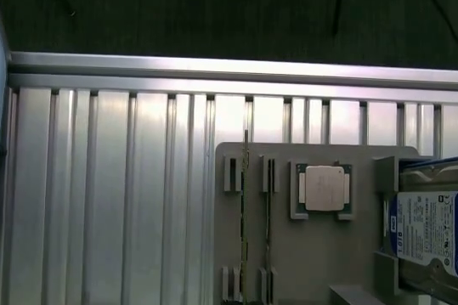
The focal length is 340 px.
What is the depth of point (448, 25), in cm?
123.7
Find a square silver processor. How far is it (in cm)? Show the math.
Position in the image: (325, 180)
Edges: (325, 166), (325, 211)
Size in pixels = 211 - 166 = 45 px
Actual size ≈ 4.4 cm
Distance = focal length · actual size / size in pixels = 340 · 4.4 / 45 = 33.2 cm
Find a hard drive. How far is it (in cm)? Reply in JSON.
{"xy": [442, 235], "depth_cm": 24.5}
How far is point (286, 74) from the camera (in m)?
0.346
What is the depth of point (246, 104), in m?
0.350
